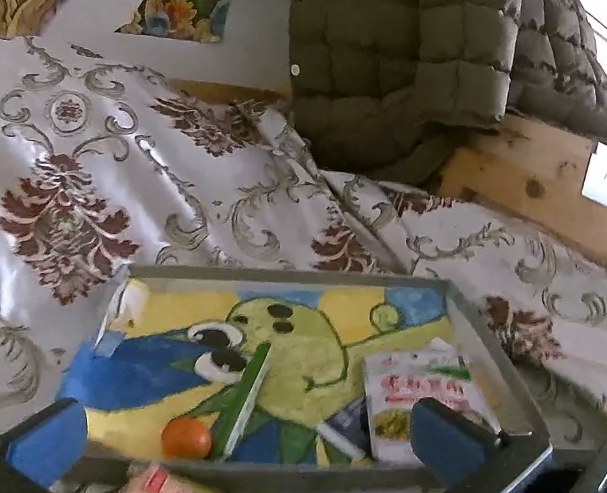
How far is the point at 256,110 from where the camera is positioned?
3.068 feet

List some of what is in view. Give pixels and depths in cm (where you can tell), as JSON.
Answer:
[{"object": "green stick snack", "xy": [249, 399], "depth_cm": 36.4}, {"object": "white snack packet", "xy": [420, 395]}, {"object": "dark blue packet", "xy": [344, 423], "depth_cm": 36.6}, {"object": "olive quilted jacket", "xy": [411, 15], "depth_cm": 72.0}, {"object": "shallow grey tray", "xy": [487, 335], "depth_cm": 45.3}]

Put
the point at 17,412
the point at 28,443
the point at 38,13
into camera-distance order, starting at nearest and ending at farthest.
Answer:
the point at 28,443 → the point at 17,412 → the point at 38,13

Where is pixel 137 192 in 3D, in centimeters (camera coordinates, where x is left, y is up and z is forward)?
(19.3, 6.5, 56.5)

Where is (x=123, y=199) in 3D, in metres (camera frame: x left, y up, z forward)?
(0.207, 0.057, 0.553)

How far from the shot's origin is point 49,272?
45.7 cm

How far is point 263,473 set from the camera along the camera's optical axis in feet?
0.930

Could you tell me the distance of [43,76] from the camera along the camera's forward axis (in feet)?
2.013

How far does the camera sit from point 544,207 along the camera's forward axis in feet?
1.936

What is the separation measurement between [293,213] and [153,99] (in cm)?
26.5

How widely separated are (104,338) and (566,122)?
731 millimetres

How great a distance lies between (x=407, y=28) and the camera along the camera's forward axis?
728 mm

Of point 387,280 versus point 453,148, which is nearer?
point 387,280

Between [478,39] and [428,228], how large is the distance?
0.944ft

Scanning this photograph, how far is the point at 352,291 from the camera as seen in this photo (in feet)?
1.753

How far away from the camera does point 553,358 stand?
1.285ft

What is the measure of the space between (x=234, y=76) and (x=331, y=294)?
2.427ft

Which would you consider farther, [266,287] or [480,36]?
[480,36]
